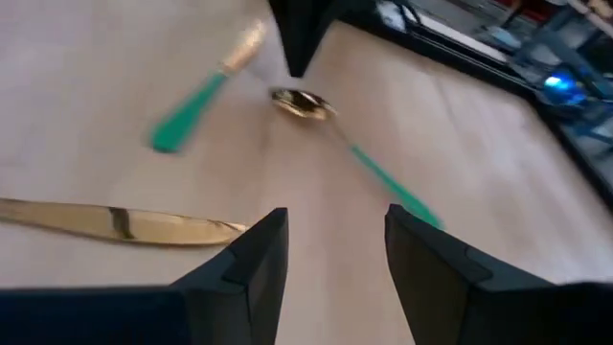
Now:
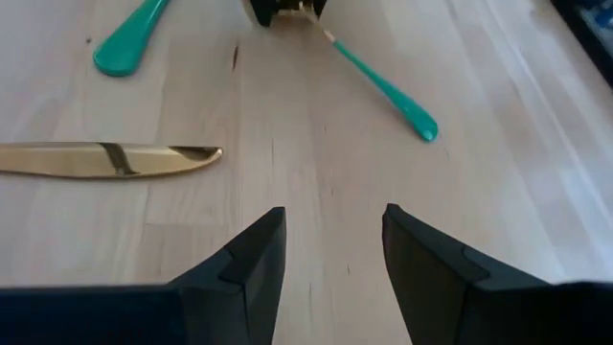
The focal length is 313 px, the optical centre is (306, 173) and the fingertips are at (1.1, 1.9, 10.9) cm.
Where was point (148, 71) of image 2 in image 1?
[192, 150]
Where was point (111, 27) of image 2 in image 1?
[166, 110]
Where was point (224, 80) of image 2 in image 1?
[253, 164]
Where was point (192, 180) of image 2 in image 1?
[200, 255]
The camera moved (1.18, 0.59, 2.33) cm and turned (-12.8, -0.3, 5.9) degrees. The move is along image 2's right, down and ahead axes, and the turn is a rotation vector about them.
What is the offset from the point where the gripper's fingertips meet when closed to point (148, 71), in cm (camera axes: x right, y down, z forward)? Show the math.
Match in image 1: (192, 150)
Lens distortion: small
Corrected for the turn = (192, 150) rotated by (12.8, 0.3, -5.9) degrees = (184, 90)
Disparity in x = 184 - 148 = 36 px
Pixels from centre = 184 - 306 = -122 px
Depth = (focal length * move right - pixels from centre * move ahead) / disparity = (313 * 1.18 - (-122) * 2.33) / 36 = (369.34 - (-284.26)) / 36 = 653.6 / 36 = 18.2 cm
Right of the camera = (x - centre x) * depth / focal length = (148 - 306) * 18.2 / 313 = -9.2 cm
Down from the camera = (y - centre y) * depth / focal length = (71 - 173) * 18.2 / 313 = -5.9 cm
From the fingertips = (right, down, depth) - fingertips = (-9.2, -5.9, 18.2) - (1.1, 1.9, 10.9) = (-10.3, -7.8, 7.3) cm
Would the fingertips close on that exact spot? no
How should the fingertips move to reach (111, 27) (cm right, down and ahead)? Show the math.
Match in image 1: (166, 110)
Lens distortion: small
Corrected for the turn = (166, 110) rotated by (12.8, 0.3, -5.9) degrees = (149, 49)
Disparity in x = 149 - 111 = 38 px
Pixels from centre = 149 - 306 = -157 px
Depth = (focal length * move right - pixels from centre * move ahead) / disparity = (313 * 1.18 - (-157) * 2.33) / 38 = (369.34 - (-365.81)) / 38 = 735.15 / 38 = 19.3 cm
Right of the camera ≈ -12.2 cm
Down from the camera ≈ -9.1 cm
From the fingertips = (right, down, depth) - fingertips = (-12.2, -9.1, 19.3) - (1.1, 1.9, 10.9) = (-13.3, -11.0, 8.4) cm
Would the fingertips close on that exact spot? no
